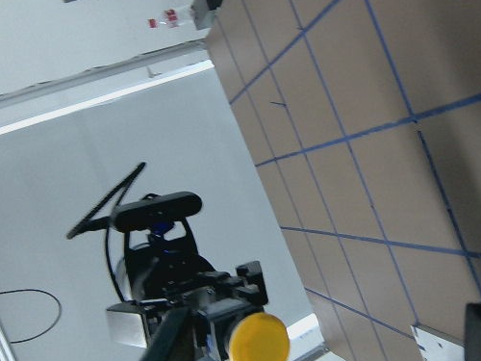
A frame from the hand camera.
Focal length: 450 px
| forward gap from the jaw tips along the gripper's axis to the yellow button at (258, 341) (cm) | 11.5 |
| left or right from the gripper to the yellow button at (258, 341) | left |
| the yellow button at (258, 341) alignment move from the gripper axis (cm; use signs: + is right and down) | -3.4, 7.2 |
